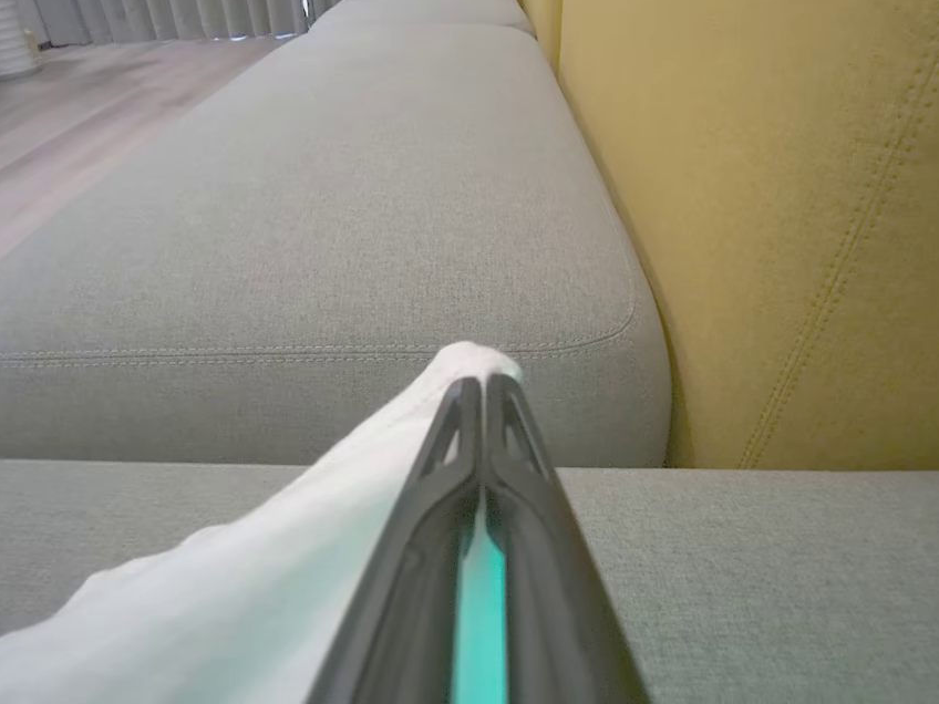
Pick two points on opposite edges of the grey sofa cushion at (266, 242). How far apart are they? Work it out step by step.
Physical size ≈ 49.6 cm
Edges: (27, 240), (630, 246)
Apparent size = √((630 − 27)² + (246 − 240)²) = 603 px
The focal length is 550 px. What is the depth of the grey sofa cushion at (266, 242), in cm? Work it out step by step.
Depth = focal length × physical size / apparent size = 550 × 49.6 / 603 = 45.2 cm
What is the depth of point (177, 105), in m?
2.050
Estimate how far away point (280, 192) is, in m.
0.464
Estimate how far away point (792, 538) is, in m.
0.209
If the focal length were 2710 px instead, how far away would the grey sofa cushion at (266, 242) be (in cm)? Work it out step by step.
Depth = focal length × physical size / apparent size = 2710 × 49.6 / 603 = 222.9 cm
